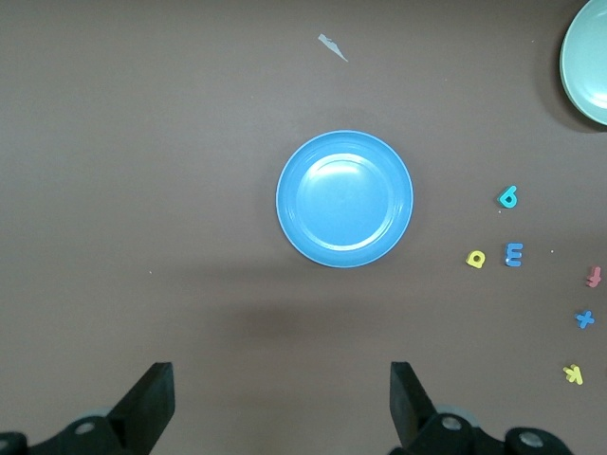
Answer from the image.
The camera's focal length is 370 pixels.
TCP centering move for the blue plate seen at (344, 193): Right 66 millimetres and up 84 millimetres.
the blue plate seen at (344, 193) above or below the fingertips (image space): Above.
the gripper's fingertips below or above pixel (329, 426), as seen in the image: Above.
